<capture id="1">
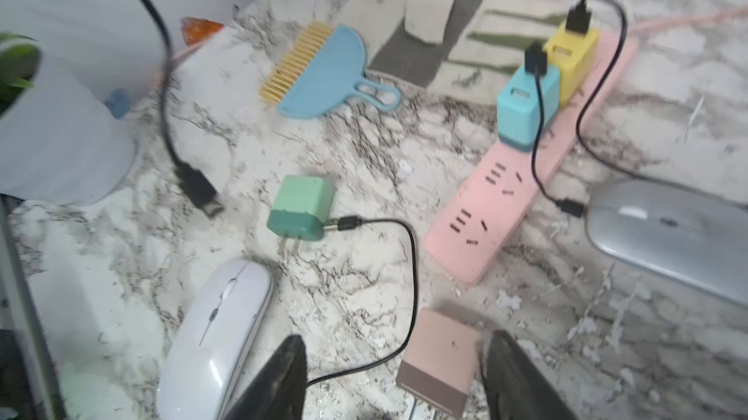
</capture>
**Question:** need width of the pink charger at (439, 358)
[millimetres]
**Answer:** 41mm.

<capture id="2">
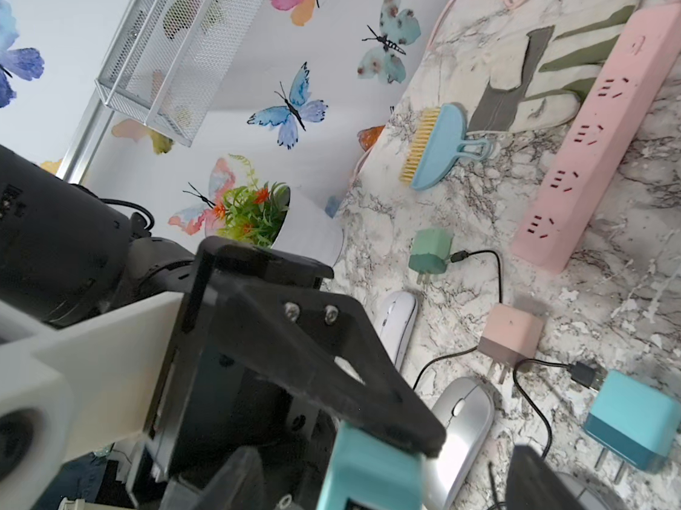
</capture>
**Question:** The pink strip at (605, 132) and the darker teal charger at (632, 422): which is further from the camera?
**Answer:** The pink strip.

